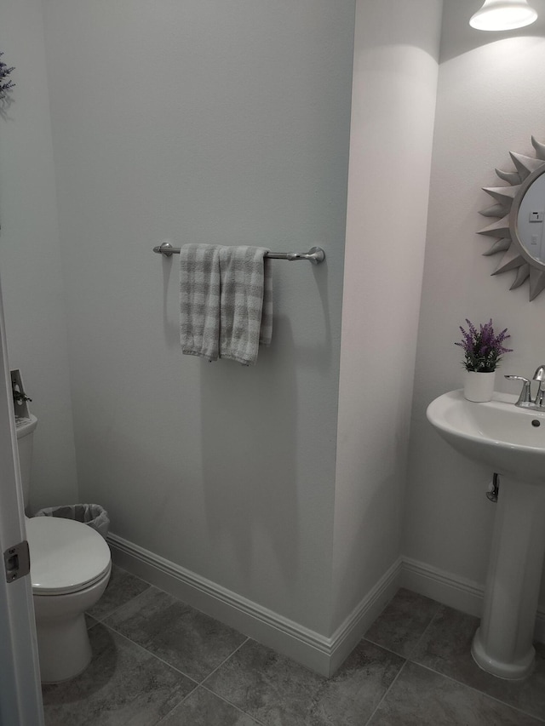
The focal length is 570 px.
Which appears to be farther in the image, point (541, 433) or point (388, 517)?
point (388, 517)

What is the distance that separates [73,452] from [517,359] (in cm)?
183

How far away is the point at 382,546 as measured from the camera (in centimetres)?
211

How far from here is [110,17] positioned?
6.23ft

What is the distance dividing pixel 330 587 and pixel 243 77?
156cm

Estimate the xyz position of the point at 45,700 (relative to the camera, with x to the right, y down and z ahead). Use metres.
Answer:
(-0.70, 1.04, 1.75)

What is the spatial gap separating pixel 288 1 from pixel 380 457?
1.40 m

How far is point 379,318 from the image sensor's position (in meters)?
1.79

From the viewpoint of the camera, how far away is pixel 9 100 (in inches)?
80.9

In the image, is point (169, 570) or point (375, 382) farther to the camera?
point (169, 570)

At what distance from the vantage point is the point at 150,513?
2.26 metres

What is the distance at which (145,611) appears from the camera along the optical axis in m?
2.14

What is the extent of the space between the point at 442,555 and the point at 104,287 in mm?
1660

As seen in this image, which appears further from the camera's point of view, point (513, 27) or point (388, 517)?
point (388, 517)

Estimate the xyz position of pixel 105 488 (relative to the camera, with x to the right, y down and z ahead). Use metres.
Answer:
(-0.71, 0.53, 2.41)

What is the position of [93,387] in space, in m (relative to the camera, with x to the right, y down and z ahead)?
(-0.74, 0.10, 2.34)

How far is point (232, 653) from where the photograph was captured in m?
1.93

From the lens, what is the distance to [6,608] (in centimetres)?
89

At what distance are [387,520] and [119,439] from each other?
109cm

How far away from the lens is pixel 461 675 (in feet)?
6.06

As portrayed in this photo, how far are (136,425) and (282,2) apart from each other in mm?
1498
